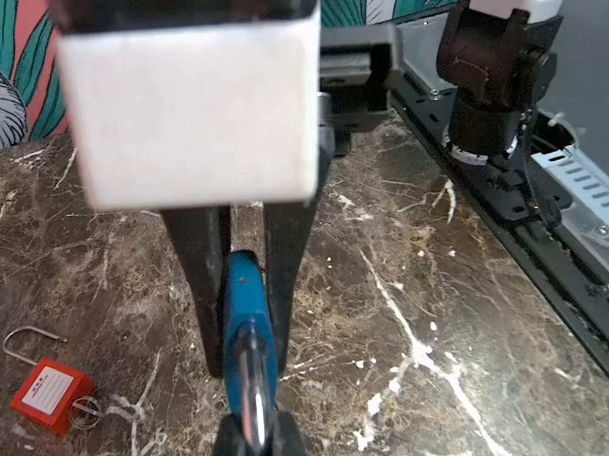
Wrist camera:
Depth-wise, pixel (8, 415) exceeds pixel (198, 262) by 0.192 metres.
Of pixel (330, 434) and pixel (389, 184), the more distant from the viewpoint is pixel (389, 184).
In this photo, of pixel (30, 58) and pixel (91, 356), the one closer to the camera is pixel (91, 356).
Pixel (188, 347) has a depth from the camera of 0.343 metres.
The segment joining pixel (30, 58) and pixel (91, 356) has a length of 0.435 metres.
